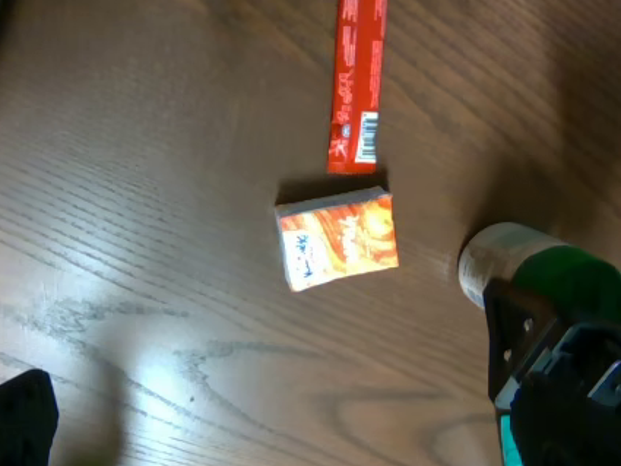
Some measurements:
The range from the camera to the point at x=496, y=69 is 12.9in.
Between the point at x=72, y=187 and the point at x=290, y=291, the one that lies farther from the camera is the point at x=290, y=291.
In this image, the depth of the point at x=612, y=281 is roughly 11.5in.
Going straight from the point at x=72, y=187 to the point at x=290, y=291 covers 6.2in.
Relative to the camera, the point at x=553, y=402 sits at a depth of 3.4in.
The point at x=409, y=70 appears at a camera distance of 12.3in.
The Euclidean distance from the point at x=553, y=402 to the point at x=612, y=281 measures 9.8in.
Between the point at x=15, y=233 and the point at x=496, y=69, the distance is 13.0in.
